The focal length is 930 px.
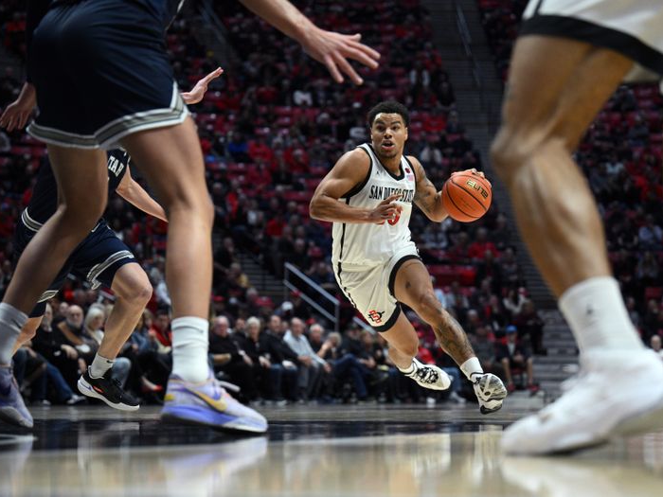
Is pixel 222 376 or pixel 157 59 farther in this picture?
pixel 222 376

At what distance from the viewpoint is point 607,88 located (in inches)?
97.9

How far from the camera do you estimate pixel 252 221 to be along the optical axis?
17409 millimetres

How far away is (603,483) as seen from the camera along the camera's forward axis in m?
1.83

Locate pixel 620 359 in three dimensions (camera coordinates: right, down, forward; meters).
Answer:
(0.69, 0.26, 2.21)

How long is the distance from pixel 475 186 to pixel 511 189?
3963 millimetres

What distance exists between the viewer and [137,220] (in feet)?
52.5

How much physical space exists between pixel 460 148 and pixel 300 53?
5.36 m

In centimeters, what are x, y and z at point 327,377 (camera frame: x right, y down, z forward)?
(-6, 185, 1338)

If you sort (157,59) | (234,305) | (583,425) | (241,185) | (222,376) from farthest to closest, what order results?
(241,185) > (234,305) > (222,376) > (157,59) > (583,425)

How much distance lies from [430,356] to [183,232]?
38.3 ft

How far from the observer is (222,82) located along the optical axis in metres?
21.8

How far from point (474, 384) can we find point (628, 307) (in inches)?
471

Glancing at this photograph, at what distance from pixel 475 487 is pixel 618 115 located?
2142cm

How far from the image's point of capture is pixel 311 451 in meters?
2.58

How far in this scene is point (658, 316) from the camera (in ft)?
52.3

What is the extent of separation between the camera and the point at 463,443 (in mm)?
2939

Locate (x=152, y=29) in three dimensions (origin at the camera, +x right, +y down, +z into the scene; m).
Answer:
(-0.58, -0.71, 3.06)

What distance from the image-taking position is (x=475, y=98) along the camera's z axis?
2388 cm

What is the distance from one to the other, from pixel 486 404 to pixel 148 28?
344cm

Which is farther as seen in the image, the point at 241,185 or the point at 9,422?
the point at 241,185

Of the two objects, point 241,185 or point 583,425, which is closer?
point 583,425

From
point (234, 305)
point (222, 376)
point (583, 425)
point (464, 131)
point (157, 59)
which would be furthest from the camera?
point (464, 131)
